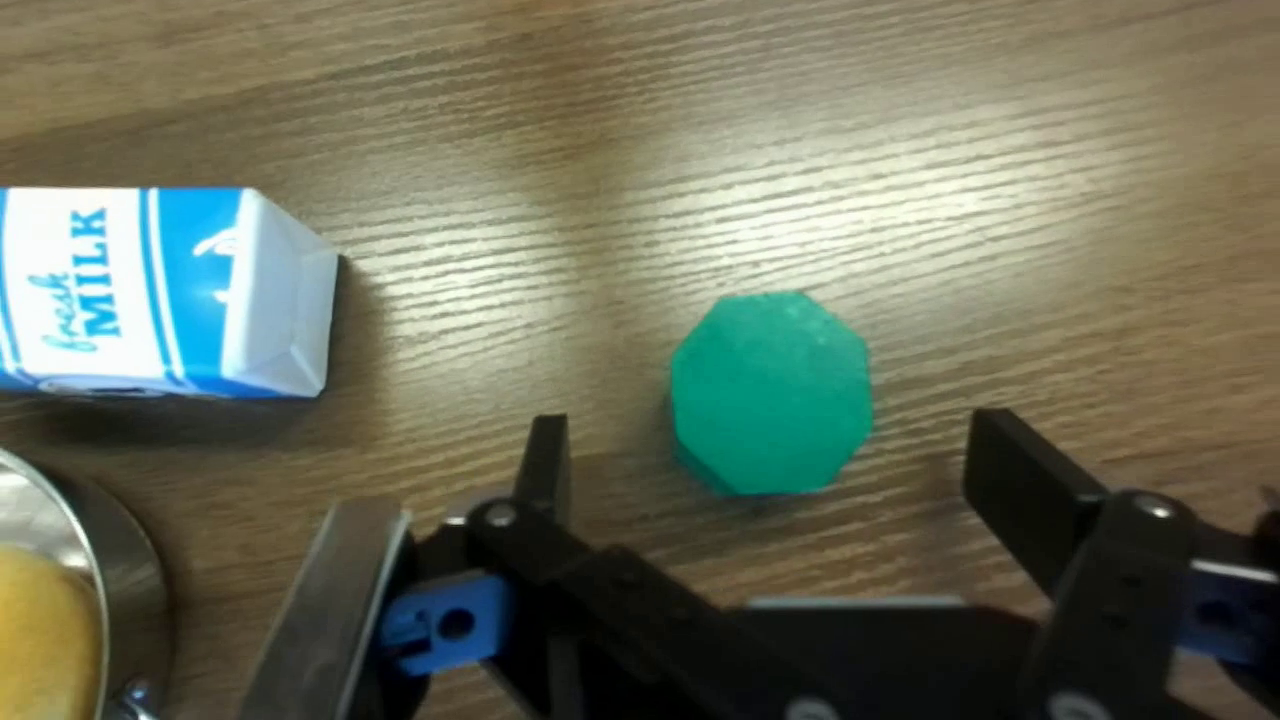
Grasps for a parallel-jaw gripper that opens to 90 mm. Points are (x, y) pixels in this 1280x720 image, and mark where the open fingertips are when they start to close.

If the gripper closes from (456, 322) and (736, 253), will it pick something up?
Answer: No

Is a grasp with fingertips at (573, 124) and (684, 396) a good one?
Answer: No

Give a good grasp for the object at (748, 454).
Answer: [[655, 321], [857, 503]]

